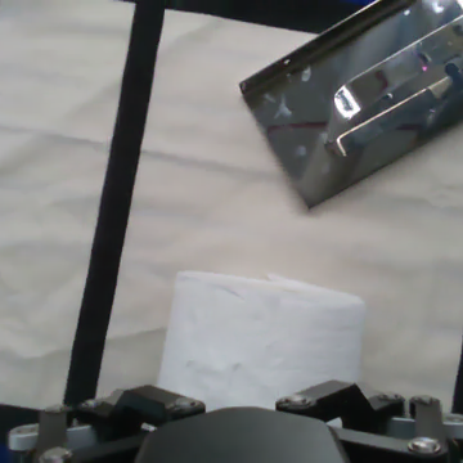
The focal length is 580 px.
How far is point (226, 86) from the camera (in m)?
0.413
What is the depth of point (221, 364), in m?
0.303
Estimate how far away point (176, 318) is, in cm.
33.0
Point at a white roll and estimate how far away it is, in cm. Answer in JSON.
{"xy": [263, 335], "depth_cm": 30.1}
